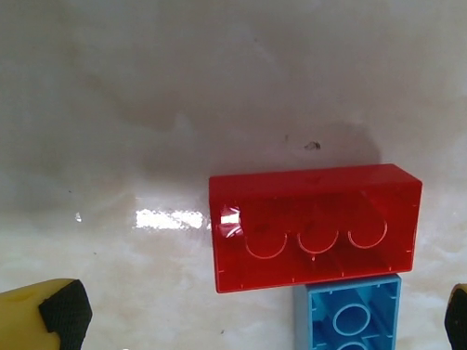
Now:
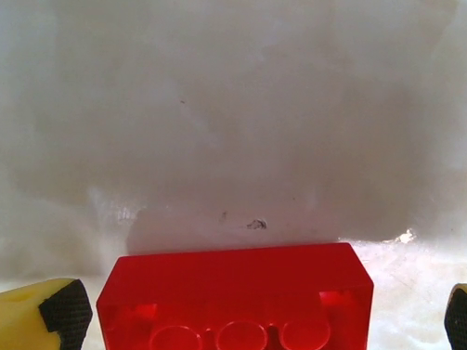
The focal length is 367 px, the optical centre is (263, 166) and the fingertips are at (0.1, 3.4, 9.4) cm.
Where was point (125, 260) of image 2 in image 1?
[215, 178]
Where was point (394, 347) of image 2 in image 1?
[424, 257]
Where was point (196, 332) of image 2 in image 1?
[281, 229]
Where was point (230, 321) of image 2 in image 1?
[307, 220]
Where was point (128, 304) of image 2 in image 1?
[228, 205]
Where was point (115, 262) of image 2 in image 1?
[207, 180]
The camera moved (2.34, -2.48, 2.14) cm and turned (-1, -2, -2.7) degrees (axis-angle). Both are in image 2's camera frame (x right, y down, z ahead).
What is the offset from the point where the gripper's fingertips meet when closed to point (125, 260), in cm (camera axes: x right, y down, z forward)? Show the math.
In image 1: (215, 178)
Lens distortion: small
Without the rotation = (215, 178) rotated by (1, 2, 2.7) degrees = (228, 170)
Disparity in x = 228 - 125 = 103 px
Pixels from centre = 228 - 263 = -35 px
Depth = (focal length · move right - pixels from centre · move ahead) / disparity = (367 · 2.34 - (-35) · 2.14) / 103 = (858.78 - (-74.9)) / 103 = 933.68 / 103 = 9.1 cm
Right of the camera = (x - centre x) · depth / focal length = (125 - 263) · 9.1 / 367 = -3.4 cm
Down from the camera = (y - centre y) · depth / focal length = (260 - 166) · 9.1 / 367 = 2.3 cm
Offset = (right, down, depth) - fingertips = (-3.4, 2.3, 9.1) - (0.1, 3.4, 9.4) = (-3.5, -1.1, -0.3) cm
Between the fingers? maybe
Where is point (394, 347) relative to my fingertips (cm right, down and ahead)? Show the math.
In image 1: (424, 257)
Lens distortion: small
Without the rotation = (424, 257) rotated by (1, 2, 2.7) degrees = (434, 259)
Disparity in y = 259 - 347 = -88 px
Pixels from centre = 259 - 166 = 93 px
Depth = (focal length · move down - pixels from centre · move ahead) / disparity = (367 · (-2.48) - 93 · 2.14) / (-88) = (-910.16 - 199.02) / (-88) = -1109.18 / (-88) = 12.6 cm
Right of the camera = (x - centre x) · depth / focal length = (394 - 263) · 12.6 / 367 = 4.5 cm
Down from the camera = (y - centre y) · depth / focal length = (347 - 166) · 12.6 / 367 = 6.2 cm
Offset = (right, down, depth) - fingertips = (4.5, 6.2, 12.6) - (0.1, 3.4, 9.4) = (4.4, 2.8, 3.2) cm
Between the fingers? no
